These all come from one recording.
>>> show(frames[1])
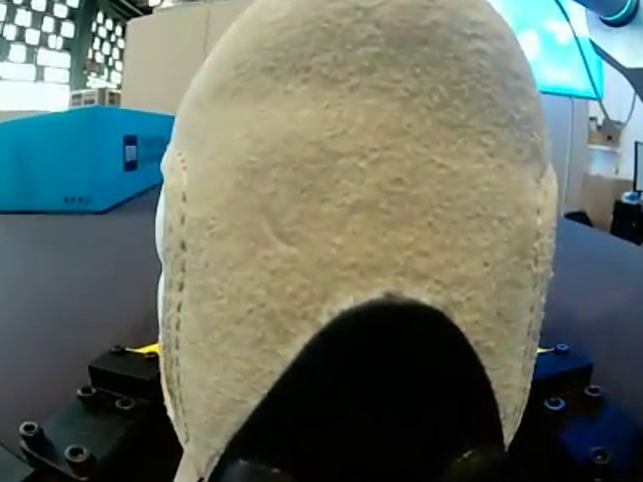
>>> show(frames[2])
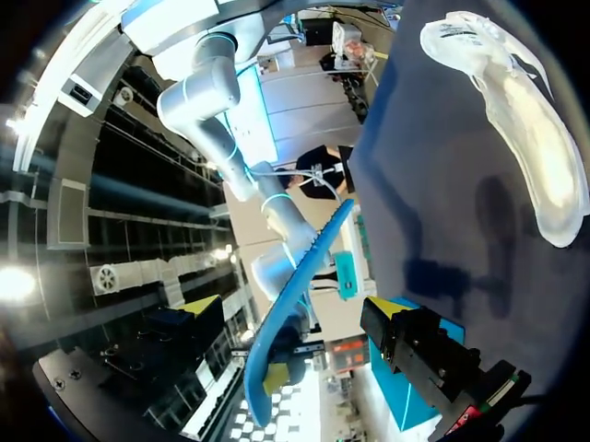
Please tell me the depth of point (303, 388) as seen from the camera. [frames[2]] 195.8 in
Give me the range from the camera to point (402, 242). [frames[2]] 21.6 in
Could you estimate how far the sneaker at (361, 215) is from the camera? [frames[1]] 2.1 in
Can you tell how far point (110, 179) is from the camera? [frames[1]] 15.6 in
